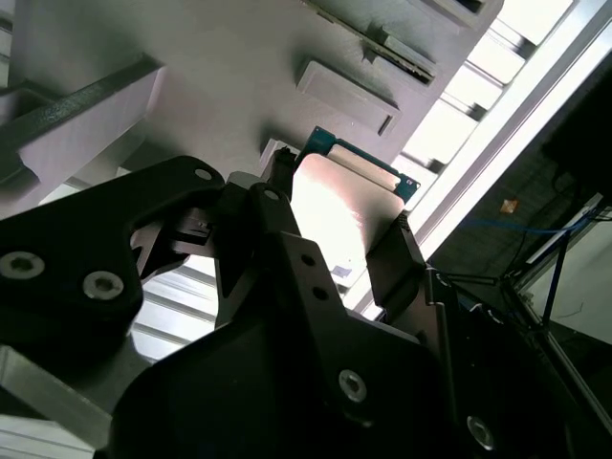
Q1. what depth is the cpu seen at (344, 215) at
A1. 14.4 centimeters

Q2. Which is farther from the spot the photo was taken from, the surface at (555, 344) or the surface at (380, 256)?
A2. the surface at (555, 344)

Q3. How much distance separates the camera from the surface at (86, 234)?
A3. 7.3 centimeters

